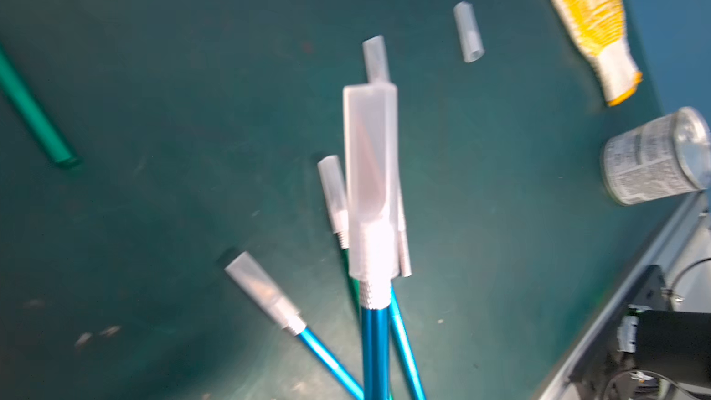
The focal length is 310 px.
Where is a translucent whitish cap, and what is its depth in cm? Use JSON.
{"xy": [244, 271], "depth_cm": 15.1}
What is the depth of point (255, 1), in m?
0.163
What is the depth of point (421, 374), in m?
0.198
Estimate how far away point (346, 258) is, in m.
0.179
